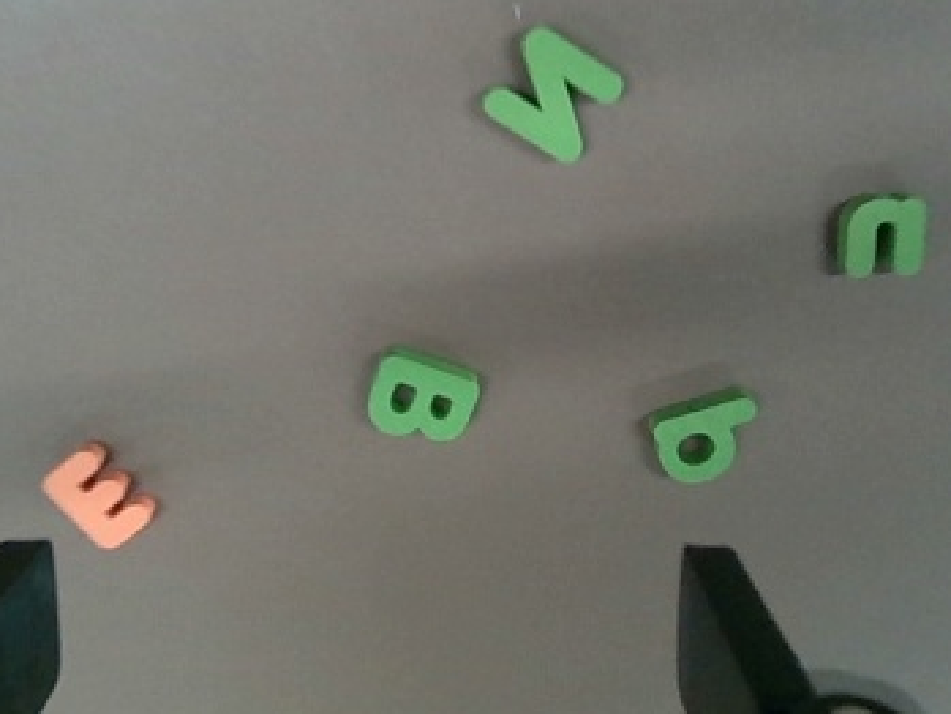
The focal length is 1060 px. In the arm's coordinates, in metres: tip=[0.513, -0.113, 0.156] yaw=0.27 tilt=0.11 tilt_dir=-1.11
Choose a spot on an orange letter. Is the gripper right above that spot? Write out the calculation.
Orange letter: at (102, 494)
Where the gripper would land: (388, 306)
Error right in the image: about -0.092 m
Error up in the image: about -0.058 m
Image right, in the arm's axes = (cos(yaw), sin(yaw)) = (cos(0.27), sin(0.27)) = (0.964, 0.267)
Image up, in the arm's axes = (-sin(yaw), cos(yaw)) = (-0.267, 0.964)
Move = error right * image right + error up * image up = -0.092 * (0.964, 0.267) + (-0.058) * (-0.267, 0.964) = (-0.073, -0.080) m
Goal = tip + move = (0.513, -0.113) + (-0.073, -0.080) = (0.440, -0.193) m
Distance to move = sqrt((-0.073)^2 + (-0.080)^2) = 0.108 m
Lined up (within 0.02 m)? 0.108 >= 0.02, so no
